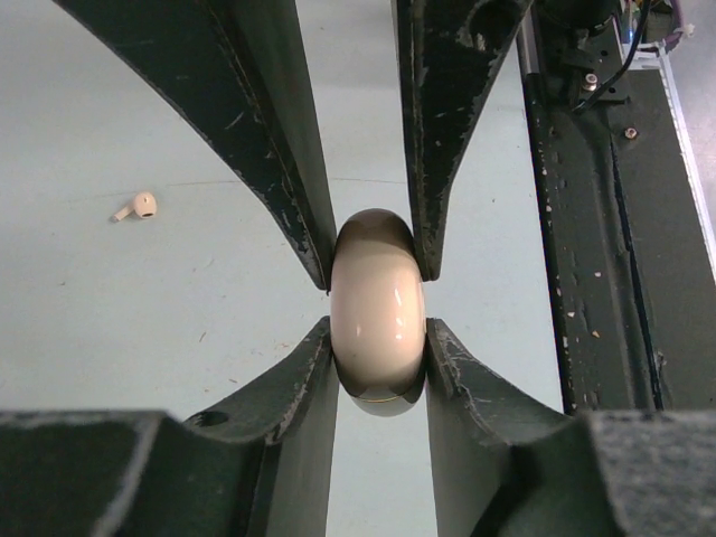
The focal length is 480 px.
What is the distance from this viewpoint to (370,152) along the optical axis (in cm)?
38.1

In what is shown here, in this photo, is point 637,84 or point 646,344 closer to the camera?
point 646,344

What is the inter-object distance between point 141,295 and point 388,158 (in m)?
0.207

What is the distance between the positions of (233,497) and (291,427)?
21 millimetres

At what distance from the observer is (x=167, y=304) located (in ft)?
1.116

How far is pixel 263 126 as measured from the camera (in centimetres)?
8.6

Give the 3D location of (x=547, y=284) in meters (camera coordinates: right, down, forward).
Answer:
(0.138, 0.012, 0.341)

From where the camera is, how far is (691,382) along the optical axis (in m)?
0.310

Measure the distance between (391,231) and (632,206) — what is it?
31.2cm

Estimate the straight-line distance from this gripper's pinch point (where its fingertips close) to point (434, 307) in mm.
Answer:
193

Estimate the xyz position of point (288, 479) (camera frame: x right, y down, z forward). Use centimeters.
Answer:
(-1.0, 3.1, 7.2)

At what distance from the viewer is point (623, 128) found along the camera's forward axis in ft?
1.252

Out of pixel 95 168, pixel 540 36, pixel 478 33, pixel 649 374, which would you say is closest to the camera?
pixel 478 33

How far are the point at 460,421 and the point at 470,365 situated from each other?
0.029m

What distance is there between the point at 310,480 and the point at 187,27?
0.255 ft

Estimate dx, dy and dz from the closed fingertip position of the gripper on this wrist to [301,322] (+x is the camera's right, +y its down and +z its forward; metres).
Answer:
(-0.047, 0.018, 0.185)

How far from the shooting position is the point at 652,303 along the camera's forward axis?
1.082 feet

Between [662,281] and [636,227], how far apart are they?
45mm

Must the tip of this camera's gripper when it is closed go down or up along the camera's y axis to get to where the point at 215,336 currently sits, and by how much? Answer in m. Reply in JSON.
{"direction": "down", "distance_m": 0.027}

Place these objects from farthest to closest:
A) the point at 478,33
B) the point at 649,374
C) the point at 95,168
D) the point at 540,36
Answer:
the point at 540,36, the point at 95,168, the point at 649,374, the point at 478,33

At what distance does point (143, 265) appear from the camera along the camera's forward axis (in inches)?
13.78

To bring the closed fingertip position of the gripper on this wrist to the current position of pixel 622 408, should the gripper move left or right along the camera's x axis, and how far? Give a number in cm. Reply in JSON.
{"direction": "right", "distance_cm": 16.7}

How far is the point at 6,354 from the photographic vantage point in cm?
33.0

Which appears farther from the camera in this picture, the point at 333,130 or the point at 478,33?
the point at 333,130

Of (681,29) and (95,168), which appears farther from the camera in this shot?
(681,29)

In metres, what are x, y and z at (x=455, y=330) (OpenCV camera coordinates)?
(0.068, 0.043, 0.331)

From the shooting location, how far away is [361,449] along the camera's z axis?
30.5 centimetres
